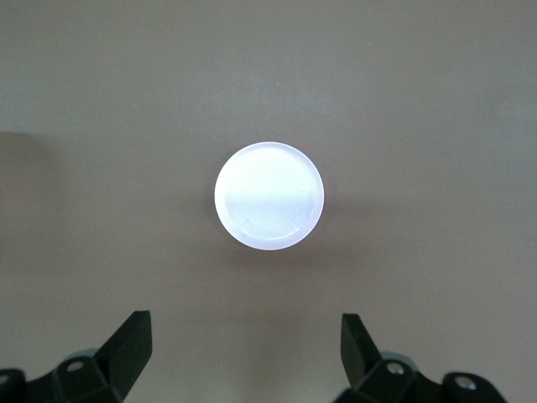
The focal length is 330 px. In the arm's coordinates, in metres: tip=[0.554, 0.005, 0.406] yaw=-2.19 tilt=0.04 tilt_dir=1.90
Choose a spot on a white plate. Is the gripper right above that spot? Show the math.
White plate: pixel (269, 192)
Going straight down, the gripper lands at: (267, 203)
Offset right in the picture ≈ 0.005 m
Offset up in the picture ≈ 0.019 m
Picture right, in the arm's axes = (cos(yaw), sin(yaw)) = (cos(-2.19), sin(-2.19)) = (-0.580, -0.814)
Picture up, in the arm's axes = (-sin(yaw), cos(yaw)) = (0.814, -0.580)
Move = offset right × picture right + offset up × picture up = 0.005 × (-0.580, -0.814) + 0.019 × (0.814, -0.580) = (0.013, -0.015) m
New position = tip + move = (0.554, 0.005) + (0.013, -0.015) = (0.567, -0.010) m
Distance to move = √(0.013² + (-0.015)²) = 0.01985 m
Lined up (within 0.02 m)? 0.01985 < 0.02, so yes
